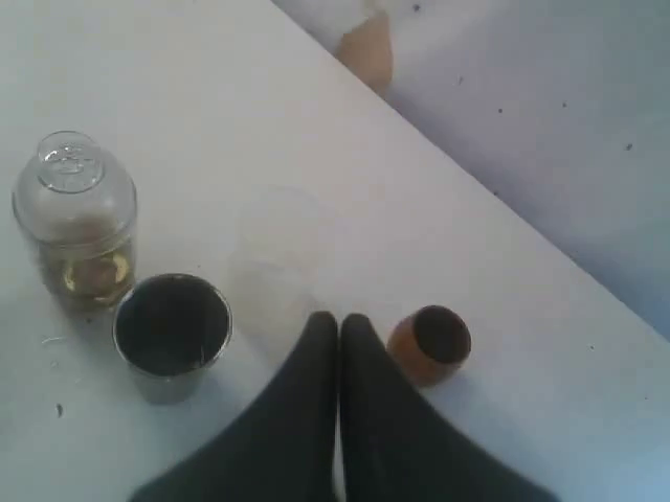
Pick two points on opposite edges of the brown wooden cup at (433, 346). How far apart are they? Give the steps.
Real size ~ 6.9 cm
Edges: (410, 316), (453, 373)
Apparent size = sqrt((453 - 410)**2 + (373 - 316)**2) = 71 px
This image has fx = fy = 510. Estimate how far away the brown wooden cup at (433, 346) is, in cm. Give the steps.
Depth = focal length * real size / apparent size = 510 * 6.9 / 71 = 49.6 cm
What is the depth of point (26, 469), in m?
0.431
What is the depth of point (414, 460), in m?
0.064
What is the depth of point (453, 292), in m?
0.649
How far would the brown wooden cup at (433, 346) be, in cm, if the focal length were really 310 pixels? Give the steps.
Depth = focal length * real size / apparent size = 310 * 6.9 / 71 = 30.1 cm
